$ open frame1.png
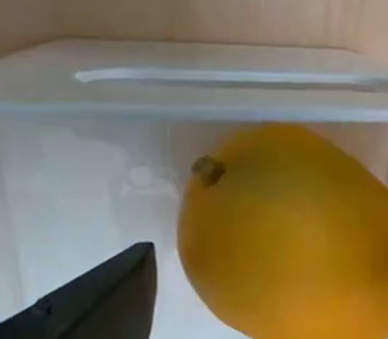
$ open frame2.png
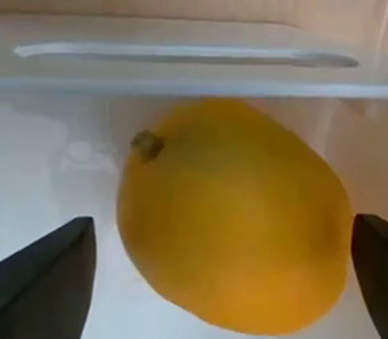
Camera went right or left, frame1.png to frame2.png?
right
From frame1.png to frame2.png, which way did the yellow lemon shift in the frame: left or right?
left
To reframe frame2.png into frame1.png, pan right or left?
left
